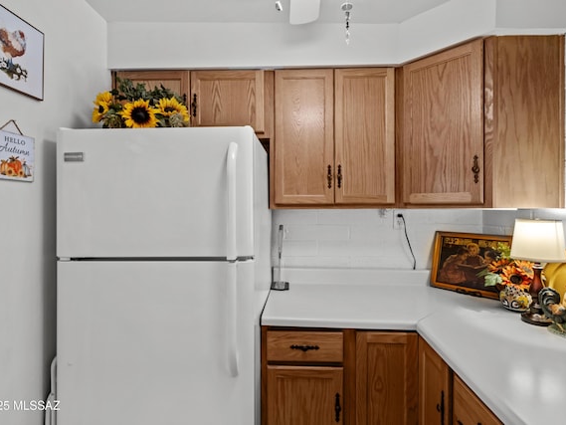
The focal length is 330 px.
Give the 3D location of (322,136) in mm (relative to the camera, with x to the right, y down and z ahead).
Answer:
(226, -426, 1868)

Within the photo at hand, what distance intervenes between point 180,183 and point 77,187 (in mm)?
403

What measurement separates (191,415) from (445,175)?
1.58m

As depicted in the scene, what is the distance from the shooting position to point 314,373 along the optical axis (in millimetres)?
1513

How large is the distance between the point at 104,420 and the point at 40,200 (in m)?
0.92

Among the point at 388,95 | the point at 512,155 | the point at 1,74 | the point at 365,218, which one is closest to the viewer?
the point at 1,74

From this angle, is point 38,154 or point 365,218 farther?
point 365,218

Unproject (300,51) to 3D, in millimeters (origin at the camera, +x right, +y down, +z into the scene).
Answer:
(101, -895, 1842)

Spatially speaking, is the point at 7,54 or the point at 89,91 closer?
the point at 7,54

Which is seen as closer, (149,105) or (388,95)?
(149,105)

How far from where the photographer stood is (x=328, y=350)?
4.96 feet

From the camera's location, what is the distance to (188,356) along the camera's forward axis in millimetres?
1313

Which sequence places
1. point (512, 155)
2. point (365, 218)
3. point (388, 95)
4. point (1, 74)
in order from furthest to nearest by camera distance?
point (365, 218) → point (388, 95) → point (512, 155) → point (1, 74)

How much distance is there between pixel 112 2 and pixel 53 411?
1.88 meters

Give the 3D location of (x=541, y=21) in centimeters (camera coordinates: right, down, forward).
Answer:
(115, -85, 145)

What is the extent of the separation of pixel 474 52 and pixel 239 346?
1.70 meters

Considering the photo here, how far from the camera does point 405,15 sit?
1747mm

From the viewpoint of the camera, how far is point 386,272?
2.12m

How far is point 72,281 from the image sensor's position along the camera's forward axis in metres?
1.32

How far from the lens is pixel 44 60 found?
1402 mm

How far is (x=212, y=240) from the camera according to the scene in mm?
1316

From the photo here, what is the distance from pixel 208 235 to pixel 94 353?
0.64m

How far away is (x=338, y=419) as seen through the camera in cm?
150
